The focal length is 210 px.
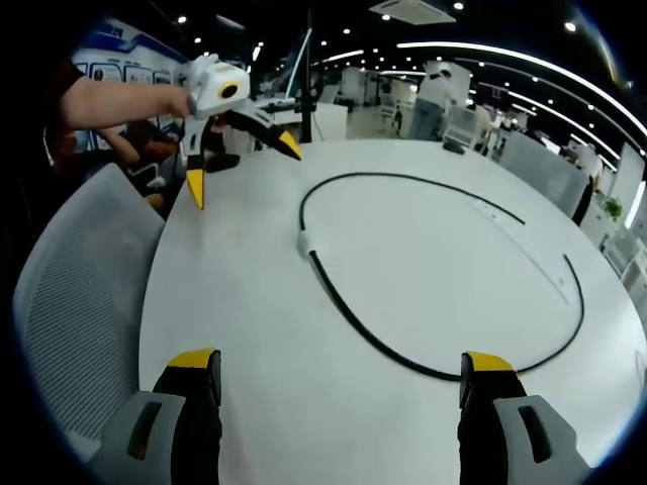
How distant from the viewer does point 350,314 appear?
192mm

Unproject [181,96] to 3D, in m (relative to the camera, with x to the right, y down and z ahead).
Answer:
(-0.226, -0.232, 0.197)

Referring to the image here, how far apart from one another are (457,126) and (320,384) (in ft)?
10.750

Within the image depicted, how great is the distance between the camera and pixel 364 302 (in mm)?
206

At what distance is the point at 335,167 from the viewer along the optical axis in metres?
0.465

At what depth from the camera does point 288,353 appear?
16.4 cm

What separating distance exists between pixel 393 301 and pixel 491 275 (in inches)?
6.23

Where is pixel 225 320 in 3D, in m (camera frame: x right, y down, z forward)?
(-0.103, 0.068, 0.182)

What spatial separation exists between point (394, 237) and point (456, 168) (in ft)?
1.533

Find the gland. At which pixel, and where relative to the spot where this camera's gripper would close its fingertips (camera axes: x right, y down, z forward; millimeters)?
[305,244], offset (-35, -70, 134)

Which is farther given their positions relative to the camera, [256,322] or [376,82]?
[376,82]

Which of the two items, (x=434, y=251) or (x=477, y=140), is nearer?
(x=434, y=251)

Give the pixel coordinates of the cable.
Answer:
(405, 177)

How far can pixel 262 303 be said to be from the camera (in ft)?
0.658

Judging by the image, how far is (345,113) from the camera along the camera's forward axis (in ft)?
6.005

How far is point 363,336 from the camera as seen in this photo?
0.178 m

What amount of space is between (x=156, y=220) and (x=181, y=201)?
3.32 inches

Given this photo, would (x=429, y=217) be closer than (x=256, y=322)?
No

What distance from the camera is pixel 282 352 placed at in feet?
0.541
